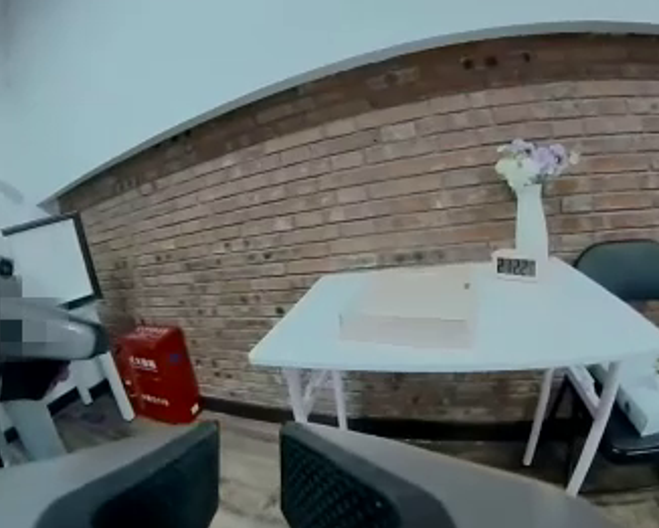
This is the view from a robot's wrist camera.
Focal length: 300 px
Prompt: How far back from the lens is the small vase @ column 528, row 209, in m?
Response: About 0.866 meters

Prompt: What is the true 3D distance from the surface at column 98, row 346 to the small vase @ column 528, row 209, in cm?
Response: About 104.5 centimeters

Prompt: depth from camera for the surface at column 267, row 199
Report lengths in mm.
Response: About 1190 millimeters

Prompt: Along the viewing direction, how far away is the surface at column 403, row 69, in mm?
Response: About 958 millimeters

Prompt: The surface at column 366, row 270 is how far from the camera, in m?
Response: About 1.154 meters

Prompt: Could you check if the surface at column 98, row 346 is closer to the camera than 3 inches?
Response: No

